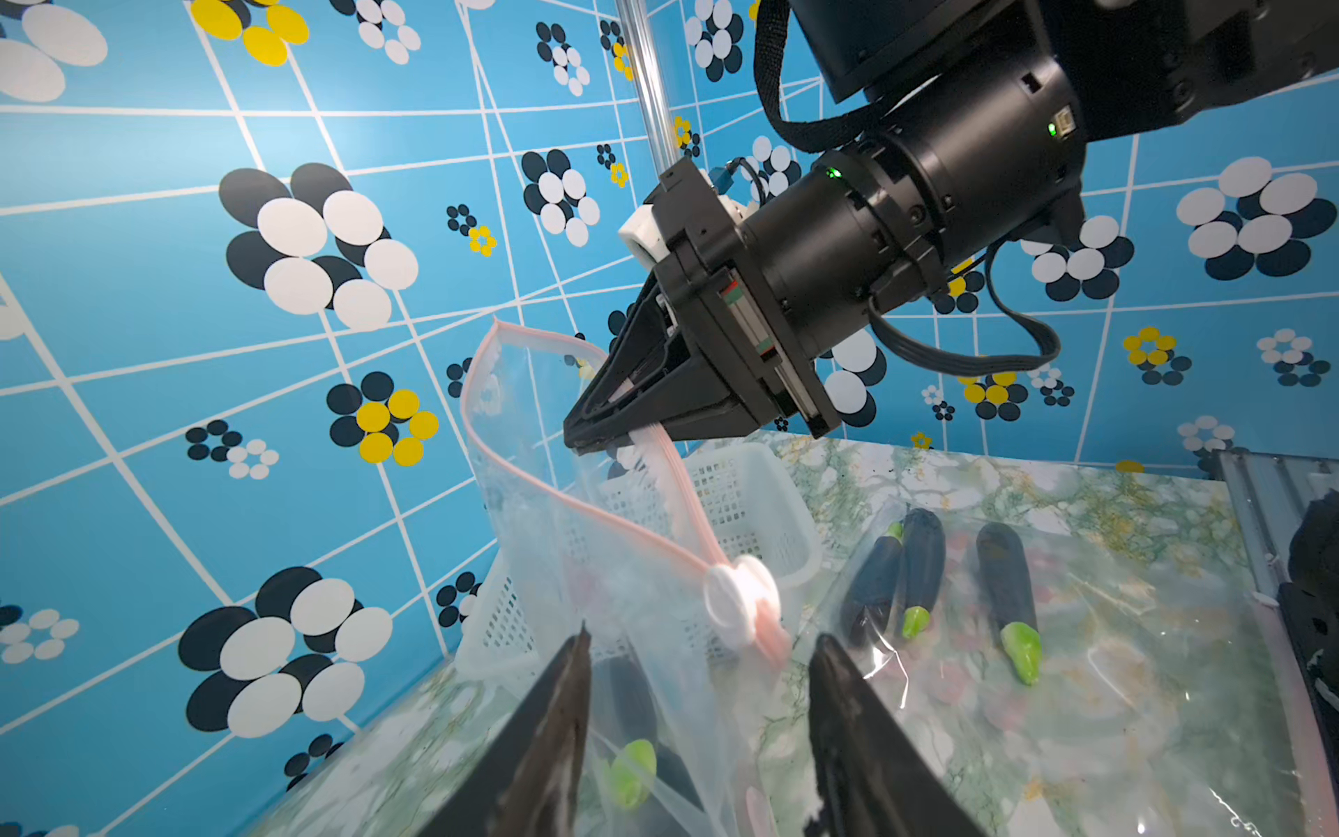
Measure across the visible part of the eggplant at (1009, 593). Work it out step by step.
Actual size ~ 14.9 cm
Edge pixels: (992, 523), (1031, 684)
Size in pixels = sqrt((1031 - 992)**2 + (684 - 523)**2) = 166 px
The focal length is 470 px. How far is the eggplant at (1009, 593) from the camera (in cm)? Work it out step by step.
Distance from the camera = focal length * actual size / size in pixels = 470 * 14.9 / 166 = 42.2 cm
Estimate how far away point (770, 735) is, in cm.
40.3
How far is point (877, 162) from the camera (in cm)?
14.8
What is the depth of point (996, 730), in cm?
36.3
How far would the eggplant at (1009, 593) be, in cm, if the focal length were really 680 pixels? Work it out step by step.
Distance from the camera = focal length * actual size / size in pixels = 680 * 14.9 / 166 = 61.0 cm
